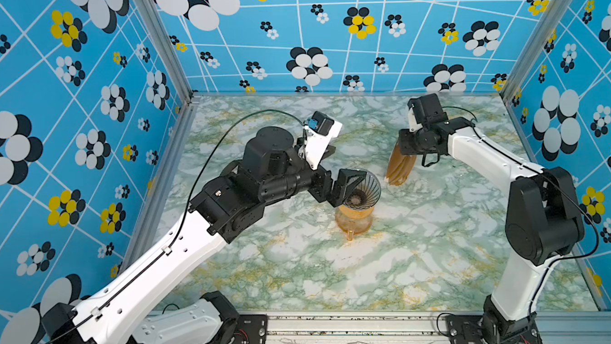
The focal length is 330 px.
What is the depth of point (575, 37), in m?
0.931
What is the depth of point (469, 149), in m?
0.626
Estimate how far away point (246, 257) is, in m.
0.864
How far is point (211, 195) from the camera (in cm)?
47.9
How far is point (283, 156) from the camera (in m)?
0.489
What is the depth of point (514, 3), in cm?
99.4
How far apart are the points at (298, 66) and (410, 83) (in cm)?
41.8
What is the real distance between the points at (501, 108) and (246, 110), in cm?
90.6
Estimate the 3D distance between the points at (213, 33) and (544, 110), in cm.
108.5
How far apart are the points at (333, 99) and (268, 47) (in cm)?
29.7
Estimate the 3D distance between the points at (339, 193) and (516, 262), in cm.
32.4
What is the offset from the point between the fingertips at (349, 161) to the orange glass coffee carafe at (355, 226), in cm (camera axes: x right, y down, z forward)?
3.3, 20.4, 25.1
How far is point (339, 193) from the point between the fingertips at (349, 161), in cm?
10.4
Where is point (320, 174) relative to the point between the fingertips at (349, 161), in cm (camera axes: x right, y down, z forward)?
-5.5, 1.2, -9.1
